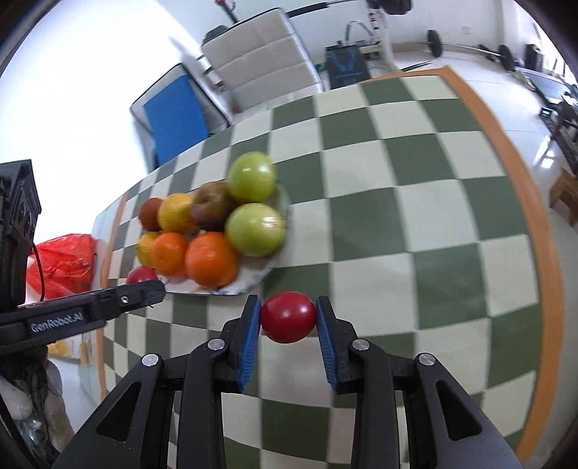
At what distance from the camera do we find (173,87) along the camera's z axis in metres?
0.713

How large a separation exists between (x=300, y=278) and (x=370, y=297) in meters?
0.075

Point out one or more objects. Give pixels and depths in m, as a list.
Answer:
- chair (260,69): 0.731 m

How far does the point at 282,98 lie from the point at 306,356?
39.26 inches

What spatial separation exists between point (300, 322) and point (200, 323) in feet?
0.686

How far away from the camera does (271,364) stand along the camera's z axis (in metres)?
0.211

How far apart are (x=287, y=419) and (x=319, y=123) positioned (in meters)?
0.383

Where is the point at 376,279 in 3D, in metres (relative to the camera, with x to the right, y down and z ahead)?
(0.085, 0.033, 0.198)

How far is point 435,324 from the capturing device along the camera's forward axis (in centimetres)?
16.0

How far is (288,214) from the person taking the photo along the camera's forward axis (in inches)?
8.98

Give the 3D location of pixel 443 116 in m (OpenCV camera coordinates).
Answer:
(0.216, -0.178, 0.211)

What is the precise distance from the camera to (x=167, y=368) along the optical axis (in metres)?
0.062

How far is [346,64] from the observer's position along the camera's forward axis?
111.4 cm

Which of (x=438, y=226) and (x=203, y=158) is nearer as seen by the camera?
(x=438, y=226)

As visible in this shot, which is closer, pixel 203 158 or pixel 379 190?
pixel 379 190

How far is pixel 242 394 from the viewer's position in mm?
211

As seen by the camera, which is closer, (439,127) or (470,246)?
(470,246)

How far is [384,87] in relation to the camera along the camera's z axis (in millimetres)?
266
